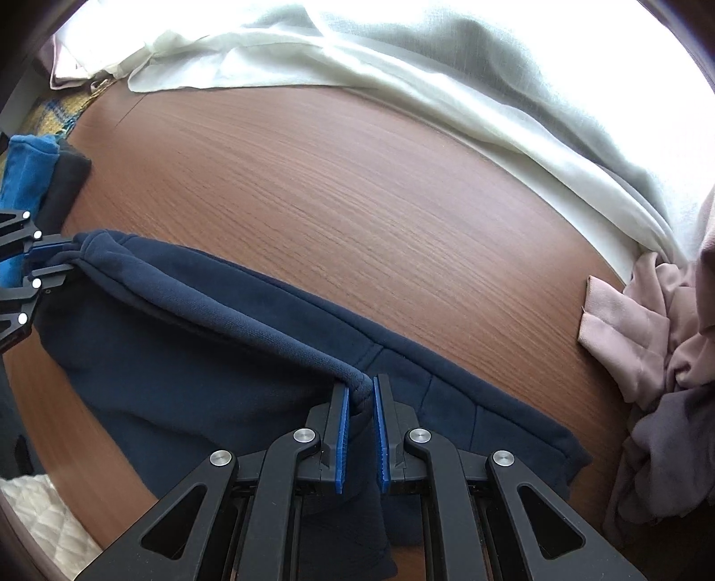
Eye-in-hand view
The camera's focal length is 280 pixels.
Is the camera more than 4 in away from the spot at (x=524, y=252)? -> yes
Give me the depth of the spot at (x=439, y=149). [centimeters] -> The z-distance from the camera to the spot at (x=439, y=149) is 18.8 cm.
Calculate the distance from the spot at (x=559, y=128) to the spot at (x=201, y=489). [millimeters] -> The direct distance between the spot at (x=559, y=128) and the spot at (x=201, y=489) works out to 340 mm.
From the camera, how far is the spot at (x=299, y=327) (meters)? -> Seen from the camera, the spot at (x=299, y=327) lies at a depth of 0.156 m.
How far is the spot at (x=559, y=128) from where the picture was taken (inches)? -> From the viewpoint of this photo, the spot at (x=559, y=128) is 6.7 in away.
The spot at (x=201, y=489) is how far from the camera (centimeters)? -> The camera is separated from the spot at (x=201, y=489) by 5.1 cm.
